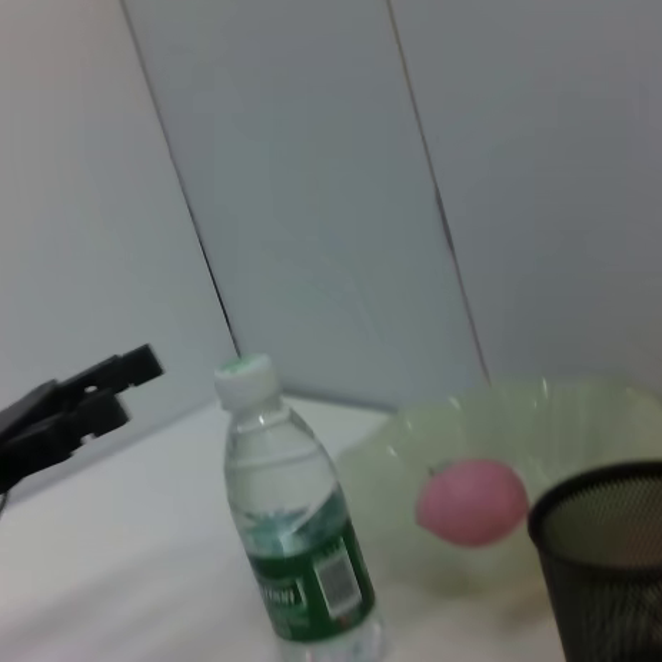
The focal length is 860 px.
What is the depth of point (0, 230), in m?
0.853
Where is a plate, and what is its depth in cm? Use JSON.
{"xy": [546, 412], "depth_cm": 60.3}
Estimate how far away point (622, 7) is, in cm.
48.4
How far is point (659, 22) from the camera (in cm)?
47.1
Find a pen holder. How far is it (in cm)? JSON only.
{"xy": [632, 549], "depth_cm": 38.2}
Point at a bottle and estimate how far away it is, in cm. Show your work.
Pixel: (296, 549)
Opposite edges: (239, 535), (344, 498)
Size in the image = √((344 − 239)² + (535 − 498)²) = 111 px
True size ≈ 5.8 cm
Distance from the camera = focal length × true size ÷ size in the image = 860 × 5.8 ÷ 111 = 44.9 cm
